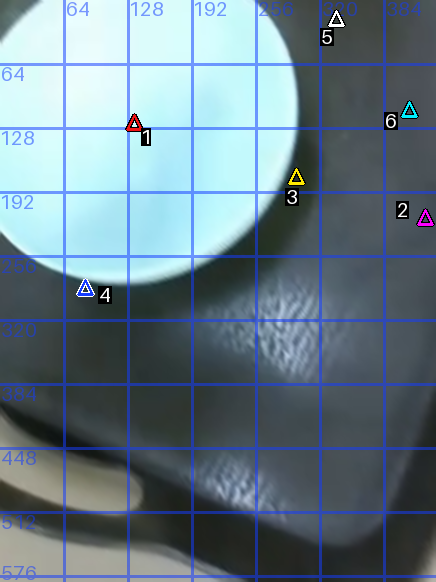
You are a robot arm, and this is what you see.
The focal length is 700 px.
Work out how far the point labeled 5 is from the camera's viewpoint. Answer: 0.283 m
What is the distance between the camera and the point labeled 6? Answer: 0.266 m
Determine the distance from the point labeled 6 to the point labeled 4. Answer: 0.146 m
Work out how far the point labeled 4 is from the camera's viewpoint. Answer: 0.273 m
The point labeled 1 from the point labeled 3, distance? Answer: 0.066 m
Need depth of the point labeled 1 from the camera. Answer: 0.246 m
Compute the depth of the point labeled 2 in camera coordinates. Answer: 0.254 m
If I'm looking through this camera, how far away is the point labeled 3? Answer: 0.268 m
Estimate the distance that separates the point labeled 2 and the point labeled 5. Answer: 0.096 m
